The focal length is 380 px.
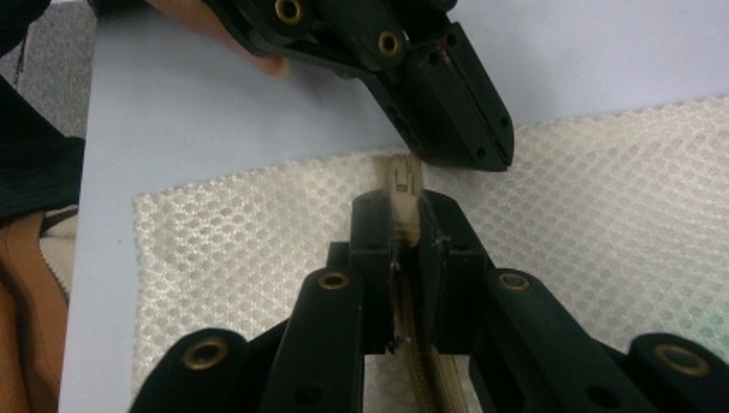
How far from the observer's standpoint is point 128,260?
0.12 m

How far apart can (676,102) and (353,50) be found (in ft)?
0.39

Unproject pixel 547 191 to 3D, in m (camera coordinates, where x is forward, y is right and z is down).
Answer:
(0.118, 0.058, -0.004)

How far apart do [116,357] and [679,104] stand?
19.8 cm

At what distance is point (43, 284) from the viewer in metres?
0.18

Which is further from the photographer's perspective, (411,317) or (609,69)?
(609,69)

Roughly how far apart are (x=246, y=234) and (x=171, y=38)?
9.1 centimetres

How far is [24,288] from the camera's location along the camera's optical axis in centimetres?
18.3

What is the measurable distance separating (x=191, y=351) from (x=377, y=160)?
0.270 feet

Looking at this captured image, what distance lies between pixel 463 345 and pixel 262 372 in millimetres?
38

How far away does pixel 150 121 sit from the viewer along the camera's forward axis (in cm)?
13.6

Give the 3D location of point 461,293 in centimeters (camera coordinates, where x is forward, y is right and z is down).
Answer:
(6.9, 1.8, 1.6)

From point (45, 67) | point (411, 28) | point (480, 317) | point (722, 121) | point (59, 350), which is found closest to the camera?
point (480, 317)

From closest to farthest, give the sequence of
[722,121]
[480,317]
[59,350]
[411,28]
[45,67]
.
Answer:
[480,317]
[411,28]
[722,121]
[59,350]
[45,67]

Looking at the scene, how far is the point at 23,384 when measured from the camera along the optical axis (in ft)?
0.54

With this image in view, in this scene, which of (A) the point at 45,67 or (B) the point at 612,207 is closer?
(B) the point at 612,207

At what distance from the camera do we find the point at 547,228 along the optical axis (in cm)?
11.4

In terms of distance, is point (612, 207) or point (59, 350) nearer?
point (612, 207)

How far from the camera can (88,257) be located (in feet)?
0.39

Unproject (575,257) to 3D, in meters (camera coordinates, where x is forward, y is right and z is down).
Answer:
(0.111, 0.063, 0.015)

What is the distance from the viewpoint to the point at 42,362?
17.0 cm

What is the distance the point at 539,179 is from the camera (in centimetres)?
11.9
